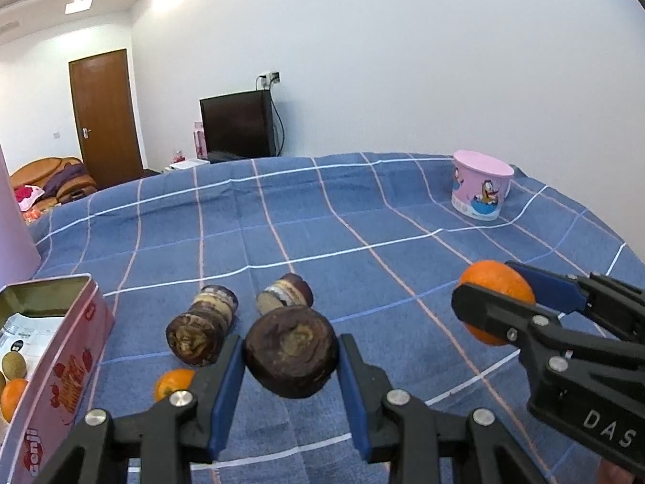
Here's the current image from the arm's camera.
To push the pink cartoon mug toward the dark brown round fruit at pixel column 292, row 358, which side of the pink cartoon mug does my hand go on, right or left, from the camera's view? right
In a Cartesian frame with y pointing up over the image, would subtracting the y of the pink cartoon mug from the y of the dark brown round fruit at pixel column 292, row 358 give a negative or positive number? negative
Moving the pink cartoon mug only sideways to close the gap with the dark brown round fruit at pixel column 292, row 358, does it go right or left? left
